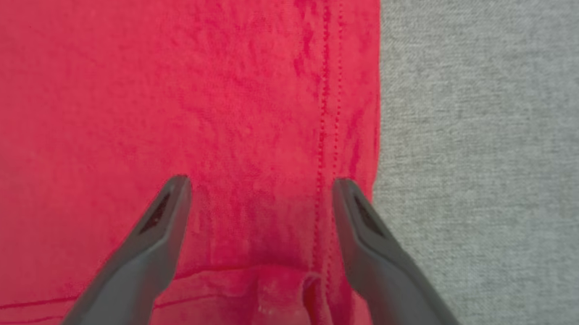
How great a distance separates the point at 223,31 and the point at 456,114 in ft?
0.280

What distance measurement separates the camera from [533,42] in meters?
0.126

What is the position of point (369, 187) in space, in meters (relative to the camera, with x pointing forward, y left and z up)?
(0.123, -0.026, -0.008)

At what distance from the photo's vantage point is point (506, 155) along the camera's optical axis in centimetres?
12.5

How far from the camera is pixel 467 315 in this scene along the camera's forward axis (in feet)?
0.409

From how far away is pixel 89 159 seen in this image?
124 mm

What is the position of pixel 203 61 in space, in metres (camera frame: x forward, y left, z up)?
(0.126, 0.031, 0.037)

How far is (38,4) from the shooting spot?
127mm

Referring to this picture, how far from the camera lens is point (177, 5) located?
0.416ft

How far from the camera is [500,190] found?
0.125 meters

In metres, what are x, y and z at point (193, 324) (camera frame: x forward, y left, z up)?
(0.122, 0.034, -0.057)

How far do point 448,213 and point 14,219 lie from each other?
158mm

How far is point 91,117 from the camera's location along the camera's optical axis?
124mm

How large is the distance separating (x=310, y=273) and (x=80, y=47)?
118mm

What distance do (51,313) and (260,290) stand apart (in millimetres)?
80

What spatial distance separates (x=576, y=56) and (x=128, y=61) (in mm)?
155

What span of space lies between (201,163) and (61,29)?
7.7 cm

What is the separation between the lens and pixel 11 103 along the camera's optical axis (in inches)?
4.89
